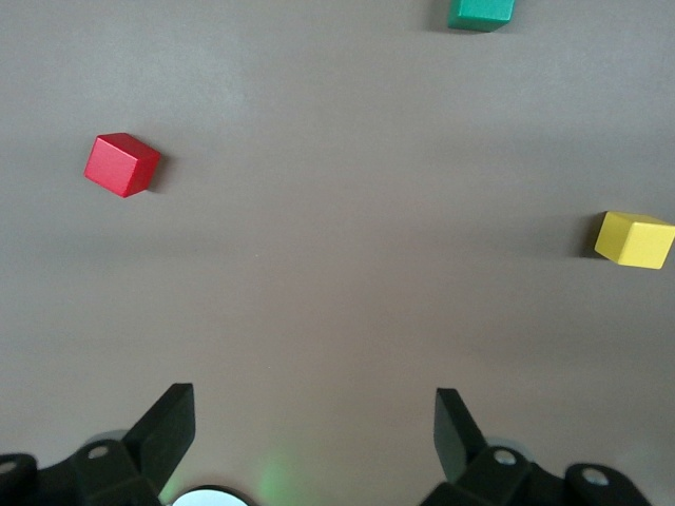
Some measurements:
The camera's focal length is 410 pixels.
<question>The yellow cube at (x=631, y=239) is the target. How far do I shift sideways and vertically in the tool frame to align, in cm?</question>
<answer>32.2 right / 5.7 up</answer>
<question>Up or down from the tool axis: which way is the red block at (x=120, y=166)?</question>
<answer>up</answer>
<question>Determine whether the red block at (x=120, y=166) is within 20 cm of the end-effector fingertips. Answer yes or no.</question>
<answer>No</answer>
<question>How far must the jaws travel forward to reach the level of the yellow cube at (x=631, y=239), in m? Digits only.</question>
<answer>0.277</answer>
